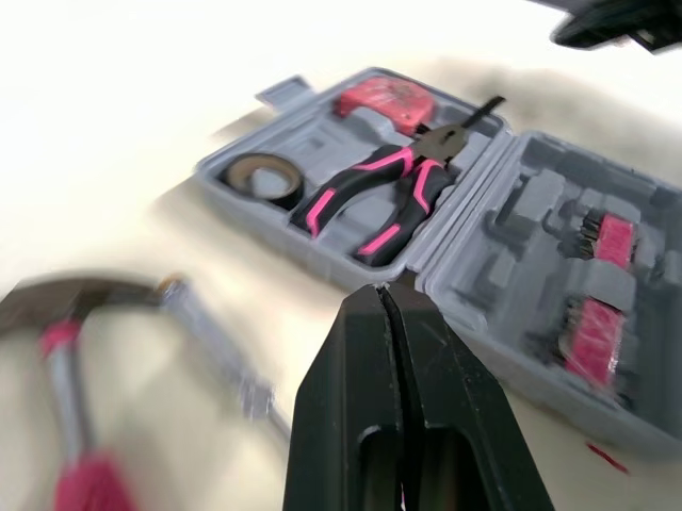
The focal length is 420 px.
farther of the spot at <3, 419> and the spot at <239, 177>: The spot at <239, 177>
depth at the spot at <184, 287>: 17.8 cm
straight-line distance the spot at <239, 177> to the spot at <64, 357>: 11.1 cm
depth at the spot at <64, 357>: 15.0 cm
